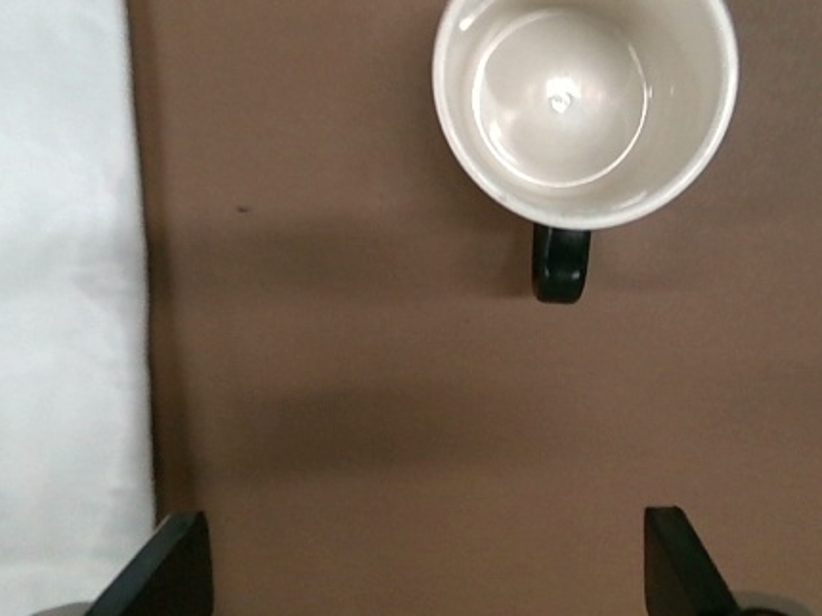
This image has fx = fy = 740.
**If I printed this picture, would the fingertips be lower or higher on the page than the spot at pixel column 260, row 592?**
Higher.

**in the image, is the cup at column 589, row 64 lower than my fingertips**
No.

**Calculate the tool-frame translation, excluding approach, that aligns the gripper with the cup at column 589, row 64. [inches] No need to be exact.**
Right: 2 inches, up: 5 inches.

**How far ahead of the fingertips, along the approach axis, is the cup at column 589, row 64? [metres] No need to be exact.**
0.16 metres.

